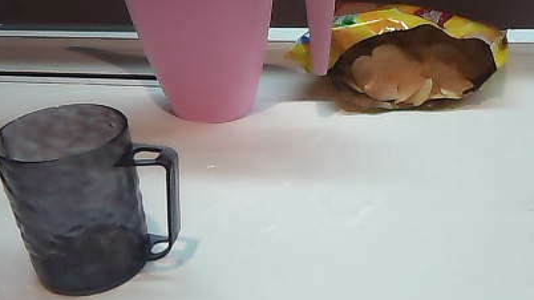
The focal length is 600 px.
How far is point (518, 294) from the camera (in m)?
0.36
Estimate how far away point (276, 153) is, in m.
0.52
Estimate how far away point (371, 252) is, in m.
0.40
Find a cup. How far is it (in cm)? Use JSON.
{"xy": [67, 161], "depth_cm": 32.9}
